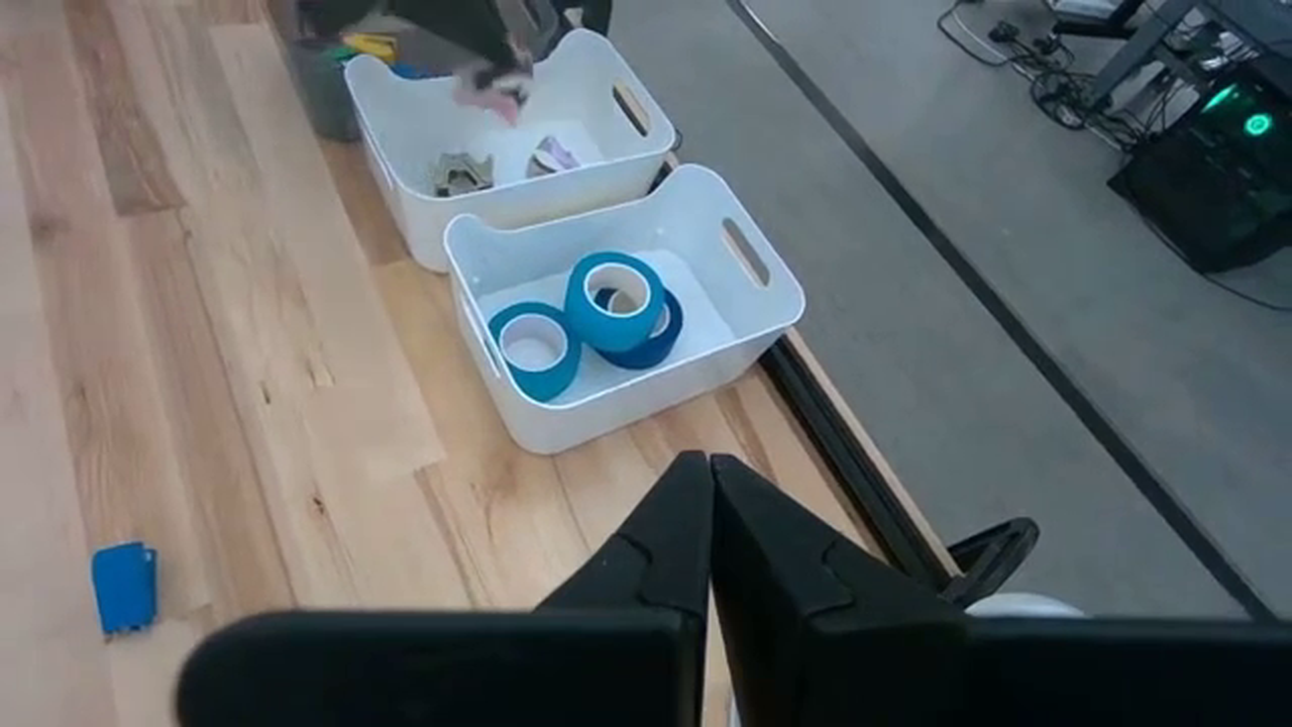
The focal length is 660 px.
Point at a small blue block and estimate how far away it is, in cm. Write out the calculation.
Position in the image: (124, 566)
Edges: (120, 546), (135, 629)
Span in the image = √((135 − 120)² + (629 − 546)²) = 84 px
Real span ≈ 3.9 cm
Distance = focal length × real span / span in the image = 660 × 3.9 / 84 = 30.6 cm
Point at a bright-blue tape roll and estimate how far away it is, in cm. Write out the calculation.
Position in the image: (540, 346)
Edges: (517, 302), (562, 390)
Span in the image = √((562 − 517)² + (390 − 302)²) = 99 px
Real span ≈ 6.5 cm
Distance = focal length × real span / span in the image = 660 × 6.5 / 99 = 43.3 cm
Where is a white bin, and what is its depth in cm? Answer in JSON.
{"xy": [683, 229], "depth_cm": 48.3}
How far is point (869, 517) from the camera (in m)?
0.429
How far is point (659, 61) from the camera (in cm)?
208.9
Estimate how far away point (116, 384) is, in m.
0.364
